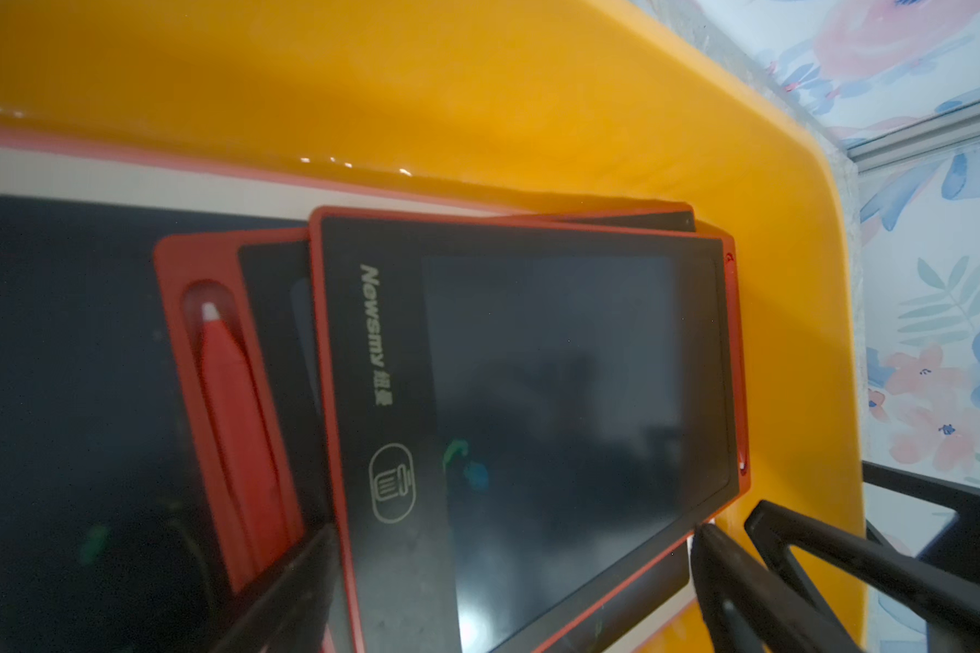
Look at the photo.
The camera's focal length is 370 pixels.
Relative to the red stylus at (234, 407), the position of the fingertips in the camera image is lower.
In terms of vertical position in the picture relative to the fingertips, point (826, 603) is further down.
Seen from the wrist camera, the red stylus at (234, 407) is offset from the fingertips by 0.066 m left.
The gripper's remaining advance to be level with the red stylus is 0.006 m.
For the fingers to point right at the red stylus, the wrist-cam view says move up.
